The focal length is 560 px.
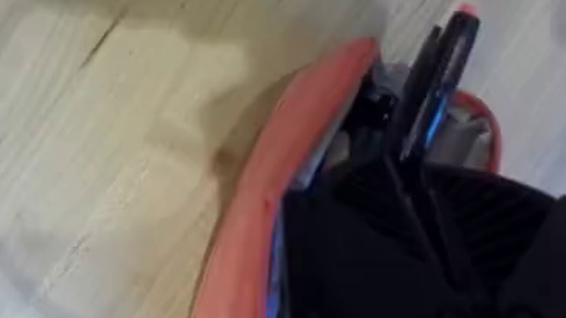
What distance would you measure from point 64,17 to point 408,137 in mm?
179

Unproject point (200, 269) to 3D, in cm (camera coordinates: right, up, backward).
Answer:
(-4.3, -5.7, -29.6)

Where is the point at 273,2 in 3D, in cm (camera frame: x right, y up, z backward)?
(-0.5, 8.1, -28.7)

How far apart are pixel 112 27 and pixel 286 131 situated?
0.118 m

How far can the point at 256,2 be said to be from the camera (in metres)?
0.286

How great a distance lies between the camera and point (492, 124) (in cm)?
23.1

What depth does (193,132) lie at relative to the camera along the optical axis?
0.288 m

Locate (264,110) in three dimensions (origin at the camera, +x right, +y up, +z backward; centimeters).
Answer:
(-1.0, 2.5, -29.2)

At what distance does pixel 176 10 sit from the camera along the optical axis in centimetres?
28.1

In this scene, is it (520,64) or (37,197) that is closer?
(37,197)

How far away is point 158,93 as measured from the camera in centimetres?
28.4

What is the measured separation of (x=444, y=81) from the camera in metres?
0.202

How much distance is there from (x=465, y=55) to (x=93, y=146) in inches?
7.16

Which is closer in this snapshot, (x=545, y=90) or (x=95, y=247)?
(x=95, y=247)

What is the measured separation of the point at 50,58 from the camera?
27.5 cm

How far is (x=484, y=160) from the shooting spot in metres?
0.230

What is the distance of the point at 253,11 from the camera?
0.940ft

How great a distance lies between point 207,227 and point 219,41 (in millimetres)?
96

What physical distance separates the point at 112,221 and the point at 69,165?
35 millimetres

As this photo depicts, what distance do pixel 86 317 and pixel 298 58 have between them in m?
0.172

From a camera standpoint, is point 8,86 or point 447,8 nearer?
point 8,86
